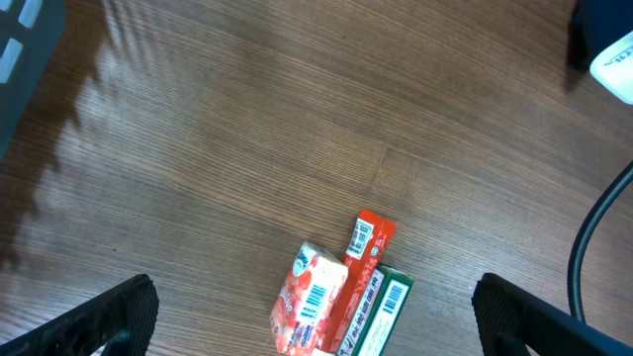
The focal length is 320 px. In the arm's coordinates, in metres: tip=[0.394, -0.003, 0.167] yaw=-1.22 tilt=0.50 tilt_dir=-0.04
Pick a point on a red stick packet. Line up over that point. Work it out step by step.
Red stick packet: pixel (374, 230)
Going straight down, the gripper lands at: (272, 219)
Gap right in the image ≈ 0.089 m
Gap up in the image ≈ -0.010 m
Image right, in the arm's axes = (cos(yaw), sin(yaw)) = (cos(-1.22), sin(-1.22)) = (0.344, -0.939)
Image up, in the arm's axes = (-sin(yaw), cos(yaw)) = (0.939, 0.344)
Move = gap right × image right + gap up × image up = 0.089 × (0.344, -0.939) + (-0.010) × (0.939, 0.344) = (0.021, -0.087) m
Goal = tip + move = (0.394, -0.003) + (0.021, -0.087) = (0.415, -0.090) m
Length of the move = √(0.021² + (-0.087)²) = 0.089 m
Already lined up (within 0.02 m)? 0.089 ≥ 0.02, so no
